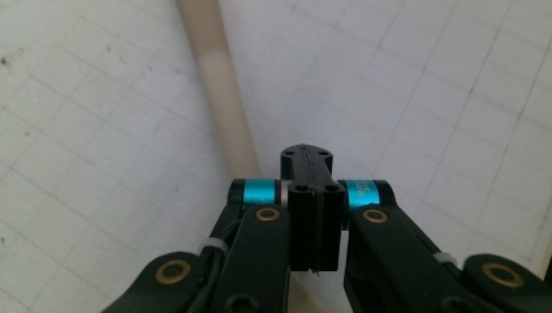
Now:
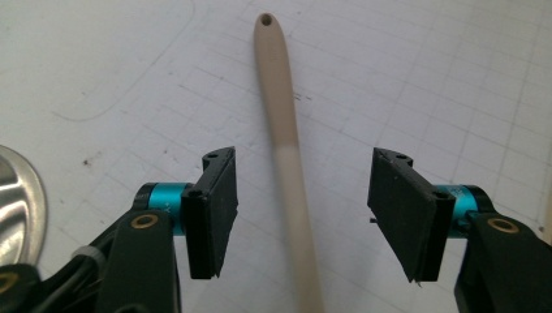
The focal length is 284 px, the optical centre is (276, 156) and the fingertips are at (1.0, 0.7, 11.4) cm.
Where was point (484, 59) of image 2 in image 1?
out of view
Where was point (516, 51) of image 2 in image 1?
out of view
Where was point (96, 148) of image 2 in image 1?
[17, 43]
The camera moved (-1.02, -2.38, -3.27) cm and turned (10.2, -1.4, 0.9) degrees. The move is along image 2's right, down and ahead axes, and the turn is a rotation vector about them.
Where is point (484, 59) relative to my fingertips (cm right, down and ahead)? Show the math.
Same point in image 1: out of view, so can't triangulate
Depth ≈ 20.5 cm
Right of the camera ≈ 15.3 cm
Down from the camera ≈ -7.1 cm
From the fingertips = (right, down, depth) − fingertips = (15.3, -7.1, 20.5) − (1.0, 0.7, 11.4) = (14.3, -7.8, 9.1) cm
Between the fingers? no
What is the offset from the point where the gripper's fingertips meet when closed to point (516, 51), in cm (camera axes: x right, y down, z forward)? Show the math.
Same point in image 1: out of view, so can't triangulate
Depth ≈ 20.7 cm
Right of the camera ≈ 17.7 cm
Down from the camera ≈ -7.7 cm
From the fingertips = (right, down, depth) − fingertips = (17.7, -7.7, 20.7) − (1.0, 0.7, 11.4) = (16.7, -8.4, 9.3) cm
Between the fingers? no
